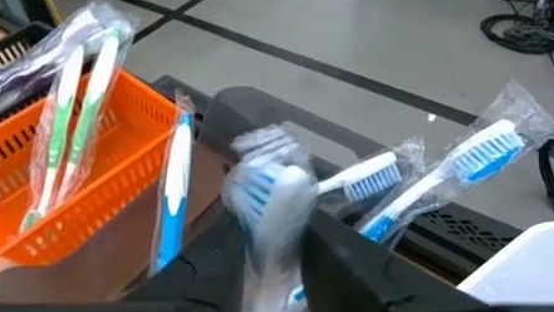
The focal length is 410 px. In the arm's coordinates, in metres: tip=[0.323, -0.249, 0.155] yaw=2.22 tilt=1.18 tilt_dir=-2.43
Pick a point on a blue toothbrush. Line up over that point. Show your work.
Blue toothbrush: at (268, 195)
Where the gripper would land: (268, 219)
Offset right in the picture ≈ 0.000 m
Offset up in the picture ≈ -0.008 m (measured parallel to the ground, though from here the point appears above the landing spot)
Picture right, in the arm's axes = (cos(yaw), sin(yaw)) = (cos(2.22), sin(2.22)) = (-0.605, 0.797)
Picture up, in the arm's axes = (-sin(yaw), cos(yaw)) = (-0.797, -0.605)
Move = offset right × picture right + offset up × picture up = 0.000 × (-0.605, 0.797) + (-0.008) × (-0.797, -0.605) = (0.006, 0.005) m
Goal = tip + move = (0.323, -0.249) + (0.006, 0.005) = (0.329, -0.244) m
Length of the move = √(0.006² + 0.005²) = 0.008 m
Lined up already (within 0.02 m)? 0.008 < 0.02, so yes
